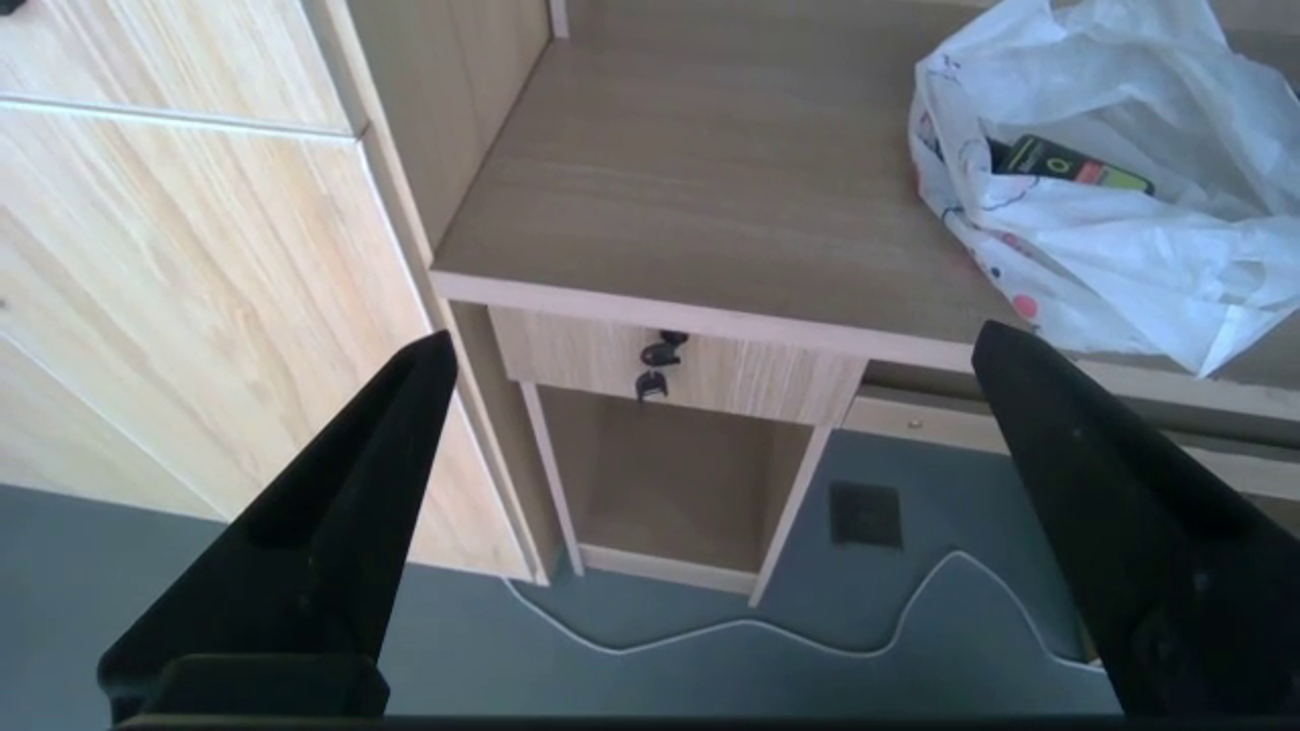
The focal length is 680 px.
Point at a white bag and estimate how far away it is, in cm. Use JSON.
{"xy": [1140, 273], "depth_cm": 39.5}
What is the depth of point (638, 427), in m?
1.035
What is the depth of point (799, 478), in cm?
67.3
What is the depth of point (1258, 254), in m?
0.383
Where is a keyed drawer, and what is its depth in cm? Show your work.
Pixel: (752, 378)
Edges: (498, 342), (854, 393)
Apparent size = √((854 − 498)² + (393 − 342)²) = 360 px
Real size ≈ 28.5 cm
Depth = focal length × real size ÷ apparent size = 680 × 28.5 ÷ 360 = 53.8 cm
